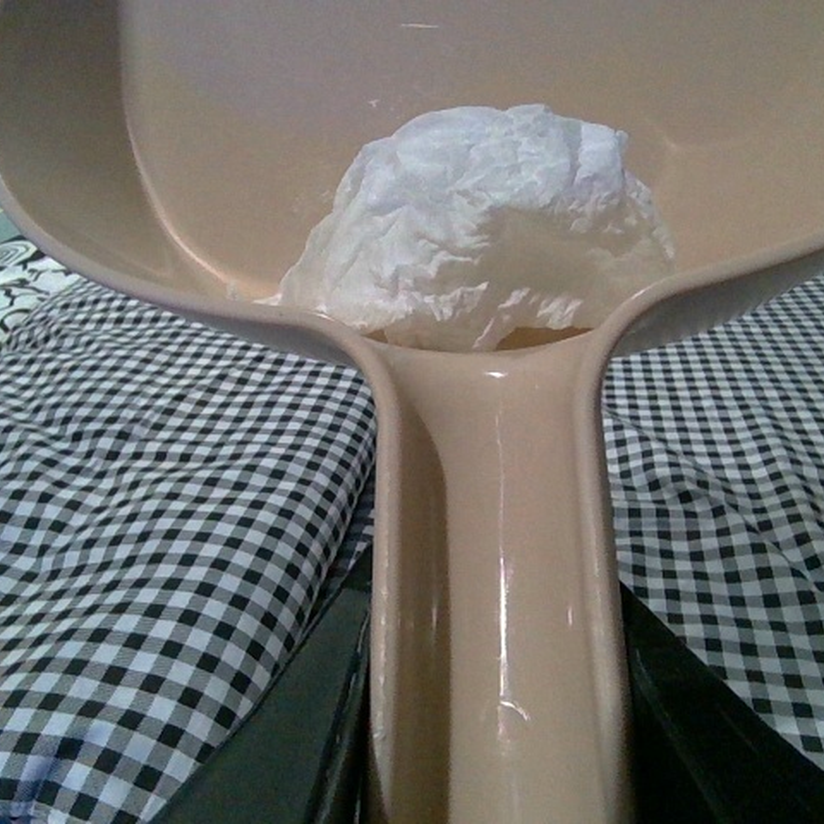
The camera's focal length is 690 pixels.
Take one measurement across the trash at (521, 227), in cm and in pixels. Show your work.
Real size ≈ 7.7 cm
Edge pixels: (311, 234), (663, 223)
Apparent size = √((663 - 311)² + (234 - 223)²) = 352 px
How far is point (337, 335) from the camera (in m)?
0.09
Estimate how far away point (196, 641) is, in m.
0.37
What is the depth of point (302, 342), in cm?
9.9
